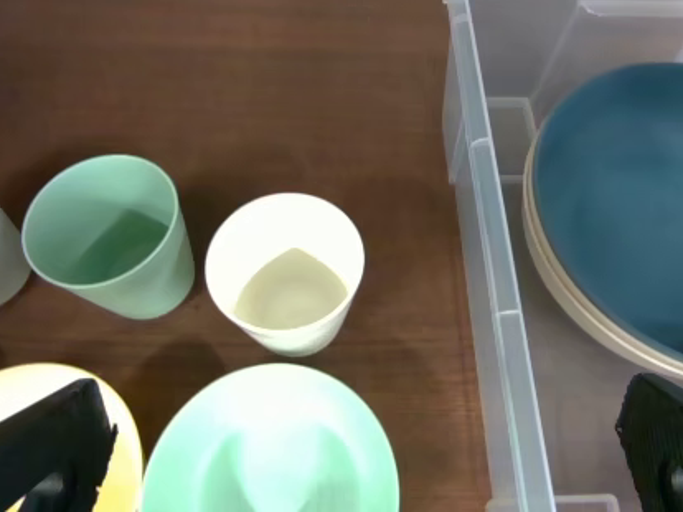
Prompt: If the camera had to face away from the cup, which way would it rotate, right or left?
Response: Right.

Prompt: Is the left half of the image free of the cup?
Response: No.

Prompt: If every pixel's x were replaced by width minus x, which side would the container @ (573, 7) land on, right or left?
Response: Left.

